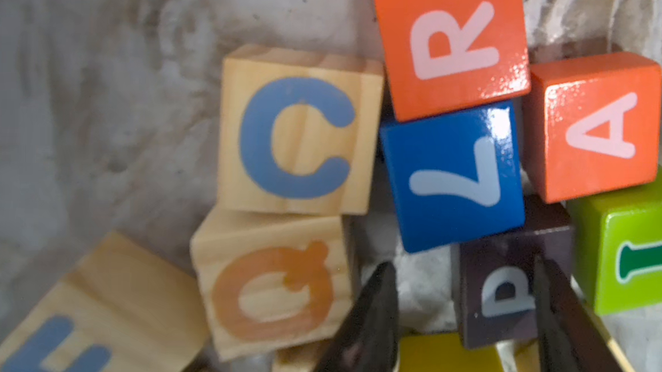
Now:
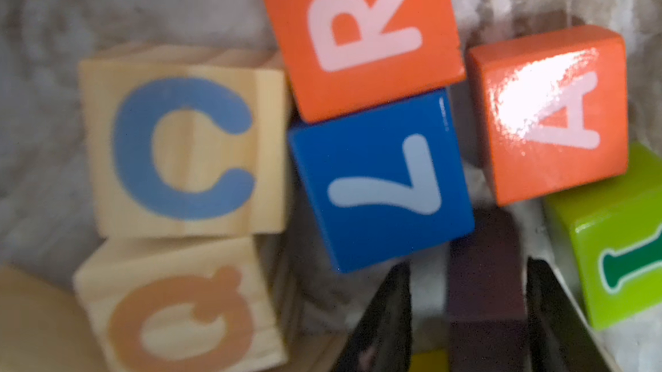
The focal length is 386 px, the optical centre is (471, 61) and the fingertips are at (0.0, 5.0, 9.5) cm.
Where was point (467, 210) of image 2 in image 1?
[520, 204]
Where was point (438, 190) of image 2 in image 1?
[498, 186]
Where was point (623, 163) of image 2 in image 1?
[652, 172]
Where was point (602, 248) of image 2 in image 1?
[623, 240]
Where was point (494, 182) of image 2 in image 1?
[543, 182]
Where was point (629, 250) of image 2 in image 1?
[644, 247]
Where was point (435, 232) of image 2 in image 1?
[490, 223]
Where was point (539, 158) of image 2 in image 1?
[583, 163]
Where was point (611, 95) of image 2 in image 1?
[647, 114]
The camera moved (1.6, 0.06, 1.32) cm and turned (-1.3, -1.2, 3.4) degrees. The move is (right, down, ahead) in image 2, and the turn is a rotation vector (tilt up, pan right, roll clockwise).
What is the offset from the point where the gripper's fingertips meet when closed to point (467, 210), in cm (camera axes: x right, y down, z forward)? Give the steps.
Match in image 1: (520, 204)
Lens distortion: small
Without the rotation = (520, 204) rotated by (1.3, 1.2, -3.4) degrees = (536, 191)
Shift in x = 536 − 467 = 69 px
Pixels from centre = 536 − 471 = 65 px
Depth = (focal length × move right − pixels from centre × move ahead) / shift = (386 × 1.6 − 65 × 1.32) / 69 = (617.6 − 85.8) / 69 = 531.8 / 69 = 7.7 cm
Right of the camera ≈ -0.1 cm
Down from the camera ≈ 2.8 cm
Offset = (right, down, depth) − fingertips = (-0.1, 2.8, 7.7) − (0.0, 5.0, 9.5) = (-0.1, -2.2, -1.8) cm
Would the fingertips close on that exact spot? no
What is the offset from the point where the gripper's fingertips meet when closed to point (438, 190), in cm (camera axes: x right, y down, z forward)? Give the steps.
Match in image 1: (498, 186)
Lens distortion: small
Without the rotation = (498, 186) rotated by (1.3, 1.2, -3.4) degrees = (513, 175)
Shift in x = 513 − 438 = 75 px
Pixels from centre = 513 − 471 = 42 px
Depth = (focal length × move right − pixels from centre × move ahead) / shift = (386 × 1.6 − 42 × 1.32) / 75 = (617.6 − 55.44) / 75 = 562.16 / 75 = 7.5 cm
Right of the camera ≈ -0.6 cm
Down from the camera ≈ 2.3 cm
Offset = (right, down, depth) − fingertips = (-0.6, 2.3, 7.5) − (0.0, 5.0, 9.5) = (-0.6, -2.7, -2.0) cm
Would the fingertips close on that exact spot? no
